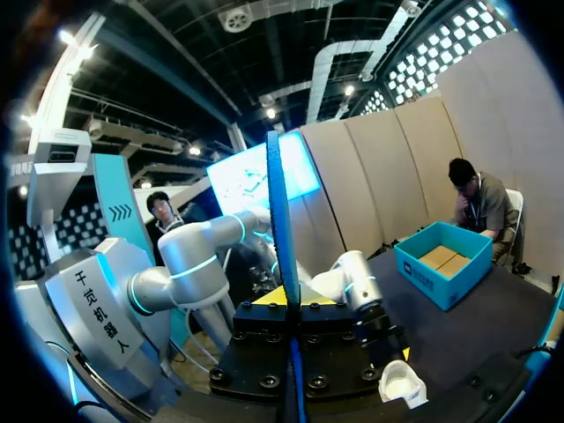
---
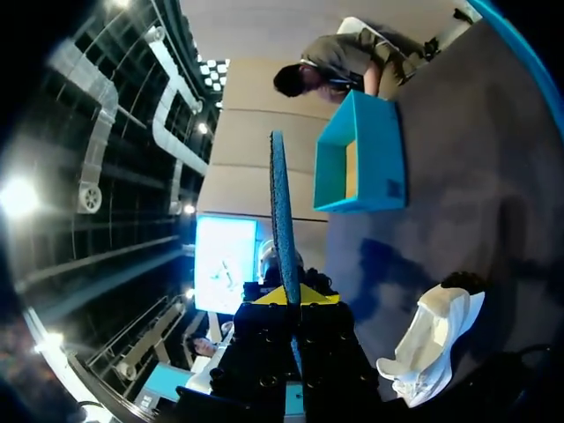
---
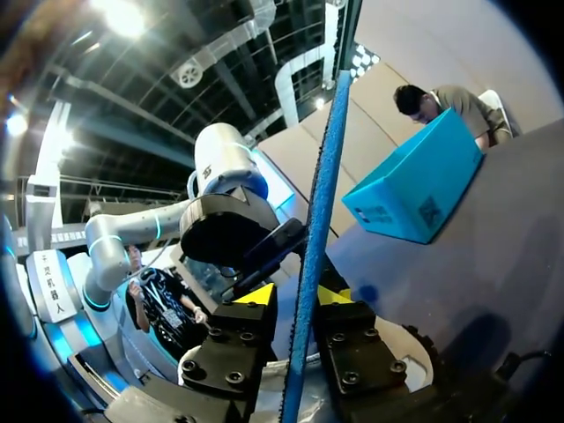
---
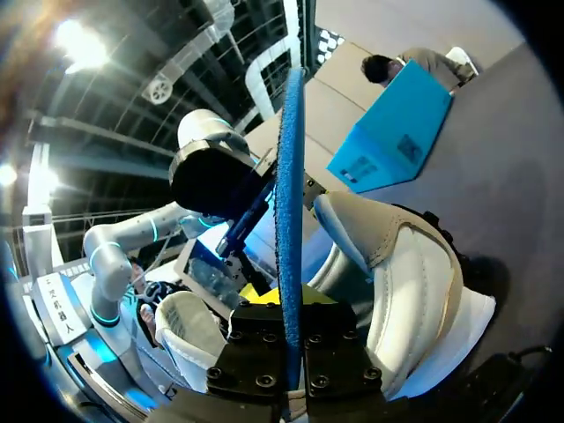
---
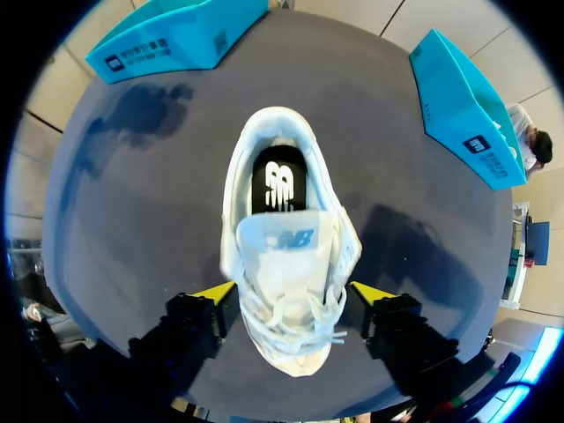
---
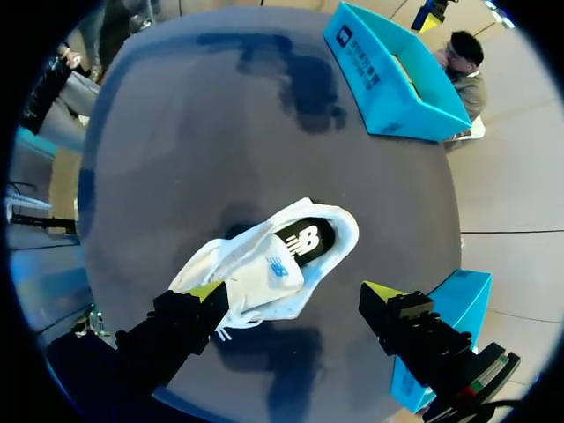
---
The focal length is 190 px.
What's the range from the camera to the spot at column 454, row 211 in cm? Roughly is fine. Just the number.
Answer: 41
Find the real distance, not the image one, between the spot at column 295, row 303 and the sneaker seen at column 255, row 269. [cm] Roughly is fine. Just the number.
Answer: 6
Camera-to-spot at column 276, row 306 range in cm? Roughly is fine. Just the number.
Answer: 18
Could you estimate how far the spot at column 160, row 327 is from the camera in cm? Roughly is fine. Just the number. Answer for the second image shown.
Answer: 375
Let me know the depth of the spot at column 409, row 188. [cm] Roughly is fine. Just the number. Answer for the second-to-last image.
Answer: 25
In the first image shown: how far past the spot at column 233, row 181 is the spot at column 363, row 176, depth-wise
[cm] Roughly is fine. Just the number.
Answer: 38
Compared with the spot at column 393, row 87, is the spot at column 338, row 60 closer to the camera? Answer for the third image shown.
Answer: no
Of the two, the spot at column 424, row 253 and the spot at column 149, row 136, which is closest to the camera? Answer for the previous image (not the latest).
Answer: spot at column 149, row 136
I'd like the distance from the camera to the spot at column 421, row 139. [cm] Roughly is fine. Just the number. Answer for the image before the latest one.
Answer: 27
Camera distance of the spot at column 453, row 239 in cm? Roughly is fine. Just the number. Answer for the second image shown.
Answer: 24
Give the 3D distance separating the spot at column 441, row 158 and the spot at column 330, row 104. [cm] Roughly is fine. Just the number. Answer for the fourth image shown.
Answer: 231
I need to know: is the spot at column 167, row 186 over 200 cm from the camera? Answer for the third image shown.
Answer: yes
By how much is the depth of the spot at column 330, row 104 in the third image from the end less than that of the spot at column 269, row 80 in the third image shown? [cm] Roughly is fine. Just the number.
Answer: 197
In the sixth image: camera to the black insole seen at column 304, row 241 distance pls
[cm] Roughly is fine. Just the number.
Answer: 20
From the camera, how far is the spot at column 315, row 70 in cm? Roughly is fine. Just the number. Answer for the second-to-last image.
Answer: 25
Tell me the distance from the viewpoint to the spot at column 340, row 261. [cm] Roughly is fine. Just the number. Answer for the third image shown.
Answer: 56
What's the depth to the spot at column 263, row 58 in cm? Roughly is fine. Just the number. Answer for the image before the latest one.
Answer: 24
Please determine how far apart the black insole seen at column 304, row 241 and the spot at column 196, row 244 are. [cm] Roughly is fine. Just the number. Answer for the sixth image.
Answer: 16
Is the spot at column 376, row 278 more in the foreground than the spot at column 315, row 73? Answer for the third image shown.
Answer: yes
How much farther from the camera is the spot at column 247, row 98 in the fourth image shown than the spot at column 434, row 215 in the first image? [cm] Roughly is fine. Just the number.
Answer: 233
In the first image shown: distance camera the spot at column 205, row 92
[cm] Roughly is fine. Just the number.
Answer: 350
